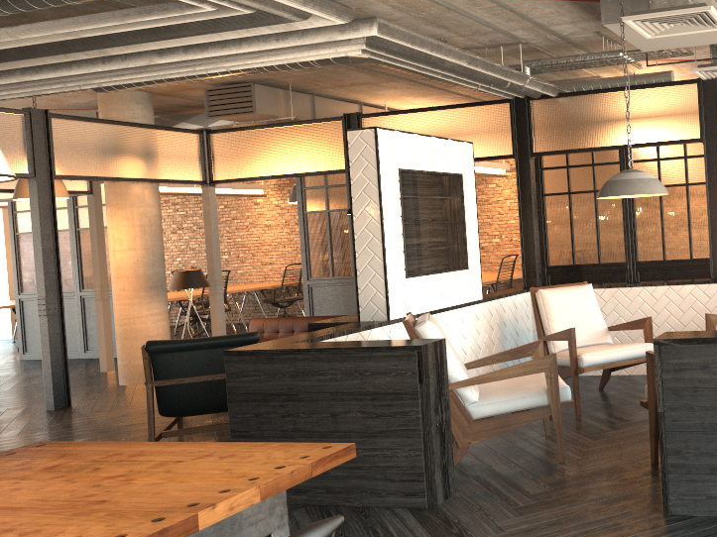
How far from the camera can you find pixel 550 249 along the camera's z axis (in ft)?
30.9

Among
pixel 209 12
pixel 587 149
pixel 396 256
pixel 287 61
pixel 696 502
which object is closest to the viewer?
pixel 696 502

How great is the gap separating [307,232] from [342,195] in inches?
26.8

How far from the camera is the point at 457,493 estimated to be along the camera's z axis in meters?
4.50

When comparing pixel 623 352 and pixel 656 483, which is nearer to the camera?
pixel 656 483

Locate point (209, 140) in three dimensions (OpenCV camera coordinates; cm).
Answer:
(-157, -147, 1060)

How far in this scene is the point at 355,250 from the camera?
591 cm

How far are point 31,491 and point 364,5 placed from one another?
4.73 meters

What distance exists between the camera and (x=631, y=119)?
25.4 feet

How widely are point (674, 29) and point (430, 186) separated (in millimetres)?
2118

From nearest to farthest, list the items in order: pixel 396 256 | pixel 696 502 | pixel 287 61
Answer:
pixel 696 502
pixel 396 256
pixel 287 61

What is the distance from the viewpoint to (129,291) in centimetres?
1014

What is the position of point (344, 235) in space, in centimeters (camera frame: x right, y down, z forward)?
(-14, -41, 1098)

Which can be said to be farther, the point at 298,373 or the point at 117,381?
the point at 117,381

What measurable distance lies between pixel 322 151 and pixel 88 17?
4.25 m

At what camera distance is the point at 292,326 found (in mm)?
9220

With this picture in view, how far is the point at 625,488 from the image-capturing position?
4.10 metres

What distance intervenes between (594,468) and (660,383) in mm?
1118

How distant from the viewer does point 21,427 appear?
8335mm

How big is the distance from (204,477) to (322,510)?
2335 millimetres

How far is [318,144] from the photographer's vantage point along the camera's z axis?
980cm

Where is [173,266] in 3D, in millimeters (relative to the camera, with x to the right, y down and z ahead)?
(-3196, -66, 17714)

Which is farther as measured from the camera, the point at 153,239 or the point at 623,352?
the point at 153,239
